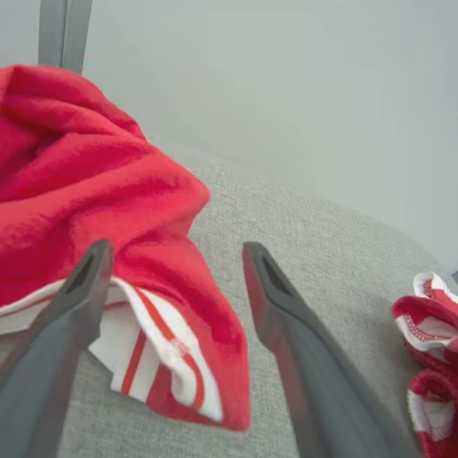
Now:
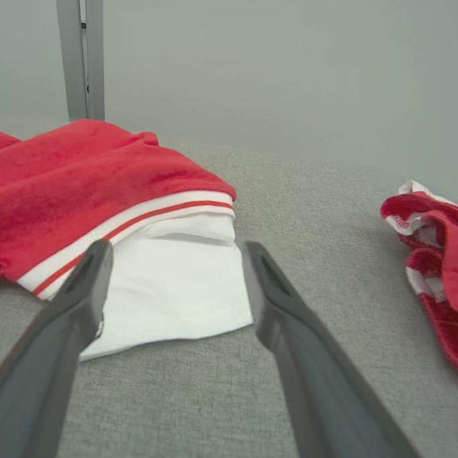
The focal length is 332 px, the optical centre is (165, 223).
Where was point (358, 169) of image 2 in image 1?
[357, 220]
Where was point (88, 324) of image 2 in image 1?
on the gripper
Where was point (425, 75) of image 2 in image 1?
[435, 118]
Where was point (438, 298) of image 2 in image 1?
[436, 435]
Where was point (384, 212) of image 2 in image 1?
[395, 310]
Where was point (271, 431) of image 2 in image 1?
out of view
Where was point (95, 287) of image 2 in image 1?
on the gripper
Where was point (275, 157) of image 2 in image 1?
[271, 188]
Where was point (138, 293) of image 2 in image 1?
hidden
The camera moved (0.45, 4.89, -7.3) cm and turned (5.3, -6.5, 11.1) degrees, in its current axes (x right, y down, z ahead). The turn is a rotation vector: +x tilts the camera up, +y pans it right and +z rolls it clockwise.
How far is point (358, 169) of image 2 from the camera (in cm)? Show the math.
Match in image 1: (357, 220)
Lens distortion: small
Without the rotation = (357, 220) rotated by (-5.3, 6.5, -11.1) degrees = (409, 208)
Shift in x = 409 - 358 = 51 px
Pixels from centre = 409 - 165 = 244 px
Depth = (focal length × move right - pixels from centre × move ahead) / shift = (332 × 0.45 - 244 × (-7.3)) / 51 = (149.4 - (-1781.2)) / 51 = 1930.6 / 51 = 37.9 cm
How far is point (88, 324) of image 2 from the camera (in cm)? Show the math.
Match in image 1: it moves with the camera, so can't triangulate
Depth ≈ 8.4 cm
